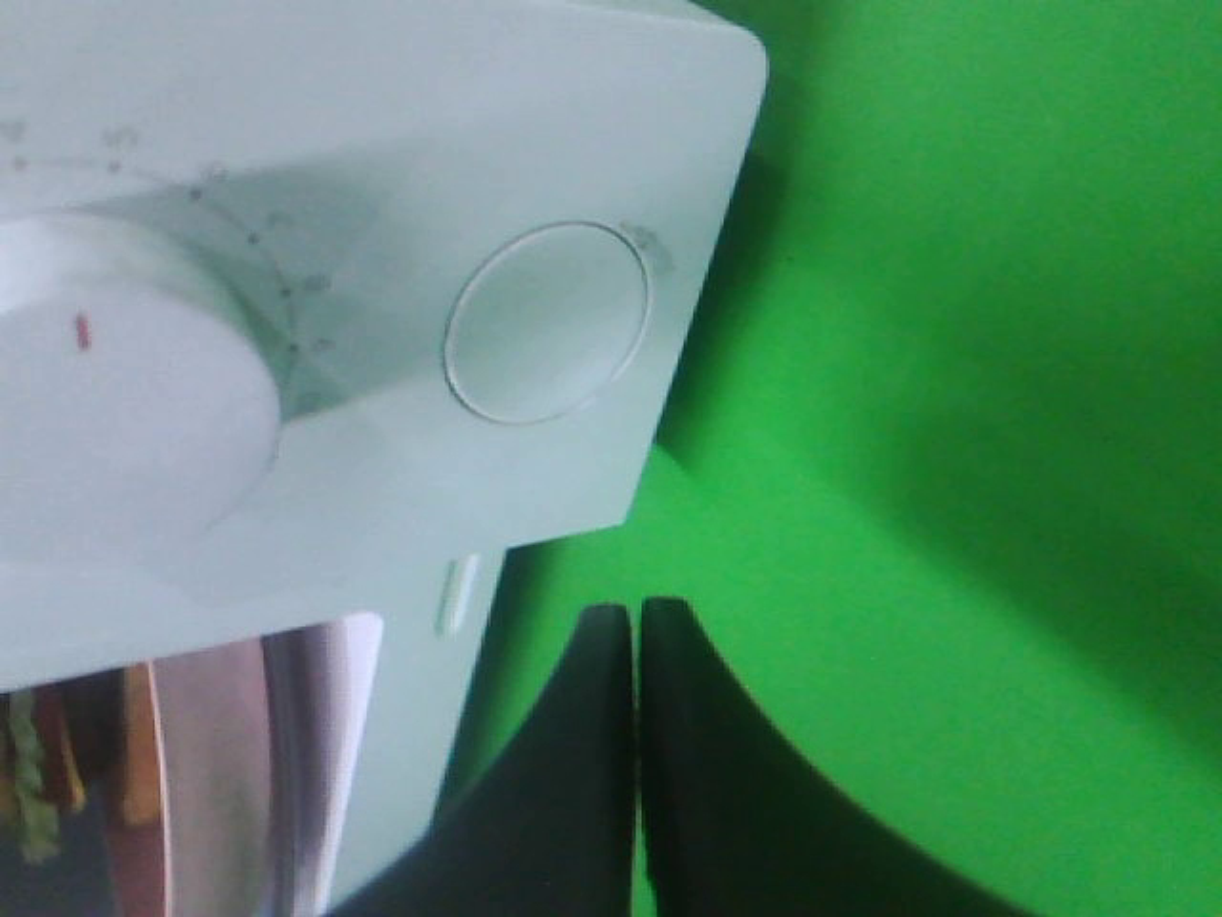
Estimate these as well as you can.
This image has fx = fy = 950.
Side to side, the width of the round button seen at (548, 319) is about 3.4 cm.
